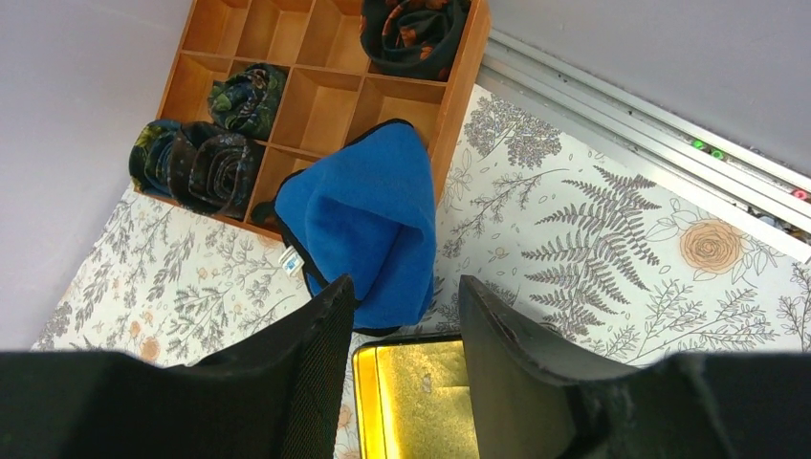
The distance between the camera and the wooden tray at (373, 95) comes out to 40.2 cm.
To line the gripper up with the blue cloth at (356, 207), it needs to move 4.0 cm to the left.
The forward offset of the blue cloth at (356, 207) from the gripper's fingertips along the gripper's axis is 13.6 cm.
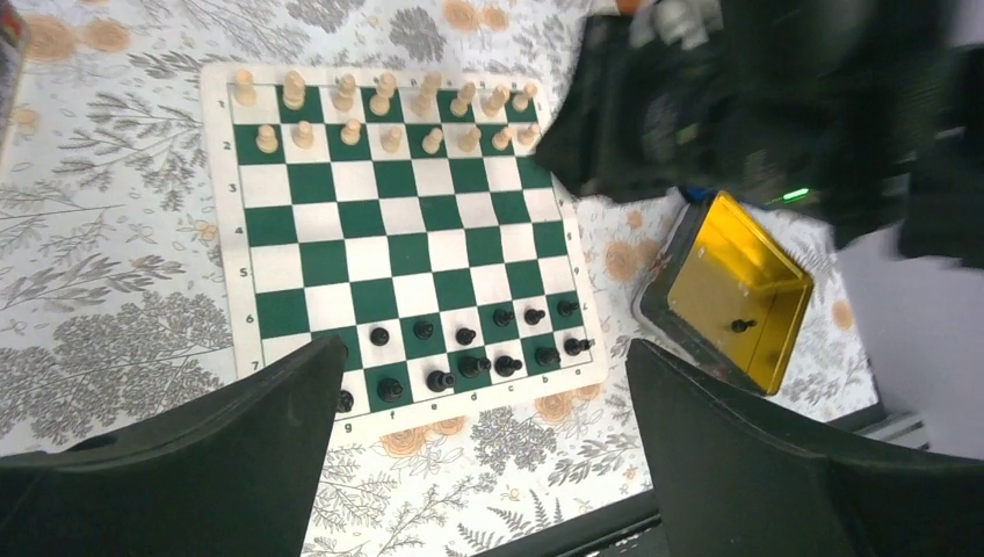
The distance between the camera and the board at (381, 240) comes out to 44.1 cm.
To line the gripper up with the board at (381, 240), it needs to move 9.8 cm to the left.
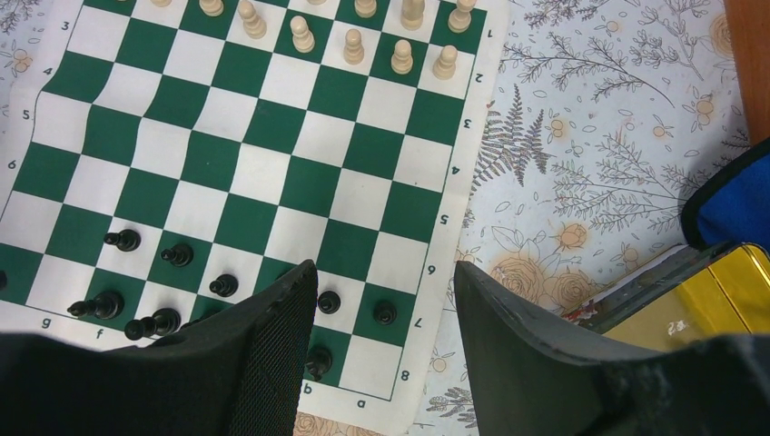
The distance between the camera and the board at (271, 154) comes out to 28.2 cm.
To line the gripper up with the board at (271, 154), it needs to move 8.4 cm to the left.
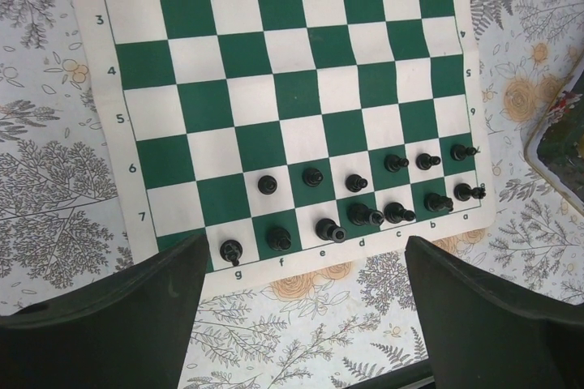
The distance between the camera and the board at (252, 89) comes out to 28.0 cm.
To line the gripper up with the board at (252, 89), it needs to move 4.7 cm to the left.
